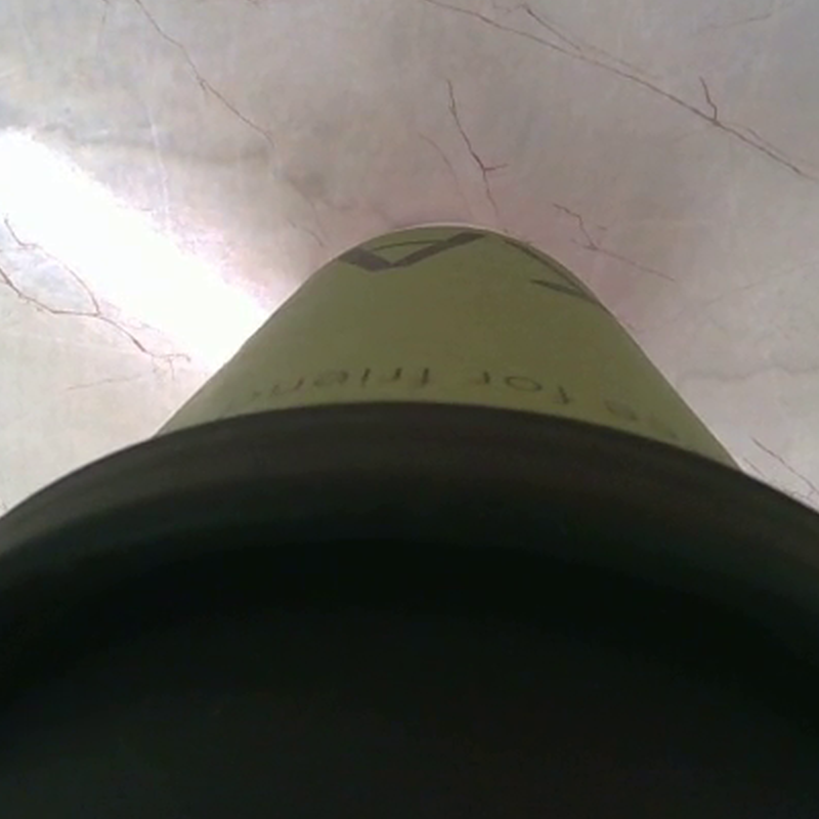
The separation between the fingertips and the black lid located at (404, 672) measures 1.8 inches.
